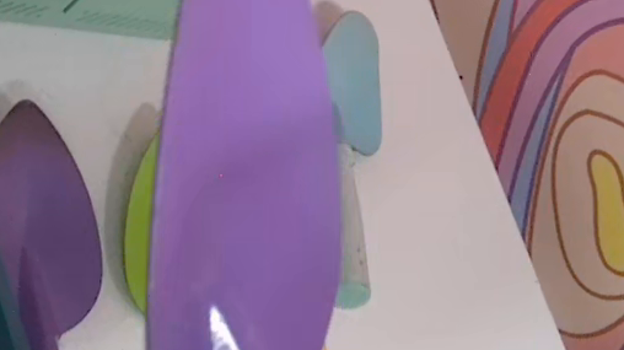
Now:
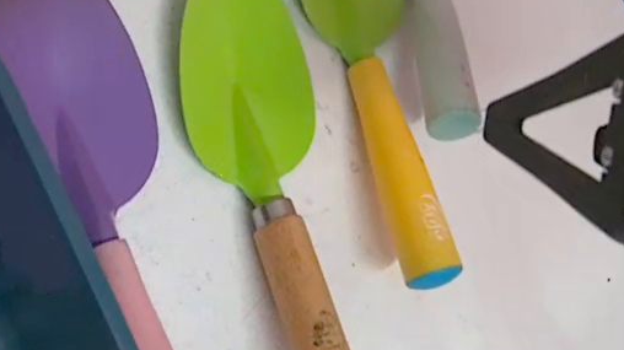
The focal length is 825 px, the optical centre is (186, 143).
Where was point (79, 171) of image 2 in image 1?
[33, 298]
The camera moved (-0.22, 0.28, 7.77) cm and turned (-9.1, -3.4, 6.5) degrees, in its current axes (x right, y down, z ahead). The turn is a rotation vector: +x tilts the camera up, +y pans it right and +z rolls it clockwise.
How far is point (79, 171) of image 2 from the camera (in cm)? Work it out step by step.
In image 1: (33, 298)
Lens distortion: small, but non-square pixels can throw off triangulation
Depth by eye ≈ 30.7 cm
